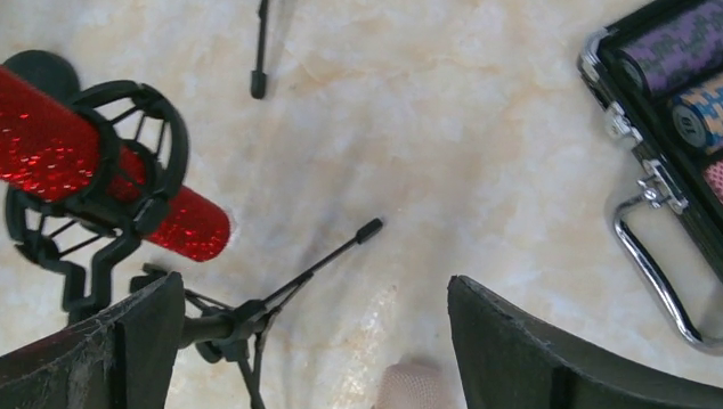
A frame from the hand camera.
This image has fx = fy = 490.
The vector from the surface at <680, 66> to the surface at <116, 32> has a length of 0.450 m.
The distance separating the surface at <310, 207> and the surface at <481, 329> is roughly 0.272 m.
Of the surface at <535, 176> and the surface at <680, 66>, the lower depth value goes to the surface at <680, 66>.
Weighing the surface at <116, 32> against the surface at <481, 329> for camera distance, the nearer is the surface at <481, 329>.
